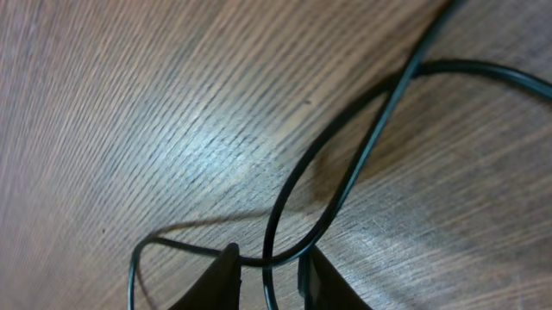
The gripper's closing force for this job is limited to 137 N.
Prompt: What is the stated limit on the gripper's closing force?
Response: 137 N

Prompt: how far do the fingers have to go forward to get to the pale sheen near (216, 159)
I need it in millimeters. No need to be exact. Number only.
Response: 33

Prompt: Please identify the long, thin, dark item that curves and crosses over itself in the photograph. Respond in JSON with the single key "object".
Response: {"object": "cable"}

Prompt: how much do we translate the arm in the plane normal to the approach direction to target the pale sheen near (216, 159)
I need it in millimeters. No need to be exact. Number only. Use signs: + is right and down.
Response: [-24, -20]

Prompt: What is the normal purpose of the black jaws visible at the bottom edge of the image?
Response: They are normally used to grasp and hold objects.

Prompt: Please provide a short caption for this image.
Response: Dark cable looped on a wood-grain surface

